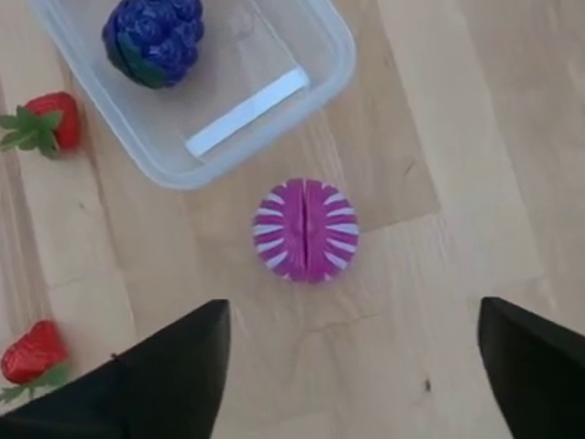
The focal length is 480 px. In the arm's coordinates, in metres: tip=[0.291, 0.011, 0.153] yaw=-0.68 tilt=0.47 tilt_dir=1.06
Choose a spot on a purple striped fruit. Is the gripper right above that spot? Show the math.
Purple striped fruit: pixel (305, 230)
Where the gripper would land: (350, 297)
Offset right in the image: about -0.022 m
Offset up in the image: about 0.034 m
Image right, in the arm's axes = (cos(yaw), sin(yaw)) = (cos(-0.68), sin(-0.68)) = (0.778, -0.629)
Image up, in the arm's axes = (-sin(yaw), cos(yaw)) = (0.629, 0.778)
Move = offset right * image right + offset up * image up = -0.022 * (0.778, -0.629) + 0.034 * (0.629, 0.778) = (0.004, 0.040) m
Goal = tip + move = (0.291, 0.011) + (0.004, 0.040) = (0.295, 0.051) m
Length of the move = sqrt(0.004^2 + 0.040^2) = 0.040 m
Lined up (within 0.02 m)? 0.040 >= 0.02, so no
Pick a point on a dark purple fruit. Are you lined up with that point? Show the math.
Dark purple fruit: pixel (153, 33)
Where the gripper would land: (350, 297)
Offset right in the image: about -0.099 m
Offset up in the image: about 0.133 m
Image right, in the arm's axes = (cos(yaw), sin(yaw)) = (cos(-0.68), sin(-0.68)) = (0.778, -0.629)
Image up, in the arm's axes = (-sin(yaw), cos(yaw)) = (0.629, 0.778)
Move = offset right * image right + offset up * image up = -0.099 * (0.778, -0.629) + 0.133 * (0.629, 0.778) = (0.007, 0.166) m
Goal = tip + move = (0.291, 0.011) + (0.007, 0.166) = (0.298, 0.177) m
Length of the move = sqrt(0.007^2 + 0.166^2) = 0.166 m
Lined up (within 0.02 m)? 0.166 >= 0.02, so no
